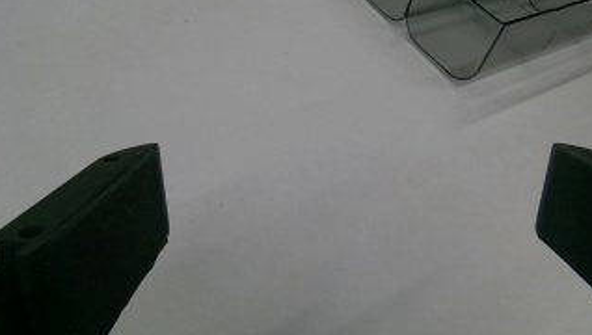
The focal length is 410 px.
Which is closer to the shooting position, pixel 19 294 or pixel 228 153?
pixel 19 294

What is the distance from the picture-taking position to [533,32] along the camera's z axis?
0.700ft

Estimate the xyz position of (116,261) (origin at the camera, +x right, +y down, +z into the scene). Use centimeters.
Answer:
(-3.2, 1.7, 7.6)

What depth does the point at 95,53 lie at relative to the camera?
8.37 inches

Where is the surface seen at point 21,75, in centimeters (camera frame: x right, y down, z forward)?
(-12.9, -4.4, 19.8)

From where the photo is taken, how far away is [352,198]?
0.582 feet

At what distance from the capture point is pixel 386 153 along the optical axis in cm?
19.4

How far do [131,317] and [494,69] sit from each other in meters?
0.226

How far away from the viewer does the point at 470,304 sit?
15.5 centimetres

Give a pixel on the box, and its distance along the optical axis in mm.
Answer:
(492, 36), 200 mm

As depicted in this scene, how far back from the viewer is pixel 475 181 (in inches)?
7.48

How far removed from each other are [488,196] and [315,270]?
0.092 metres

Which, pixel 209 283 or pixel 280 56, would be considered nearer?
pixel 209 283

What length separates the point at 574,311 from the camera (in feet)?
0.513

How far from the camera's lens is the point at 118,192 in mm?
76

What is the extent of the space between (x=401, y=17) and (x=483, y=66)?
0.213 ft

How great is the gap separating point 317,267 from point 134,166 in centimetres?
9.4
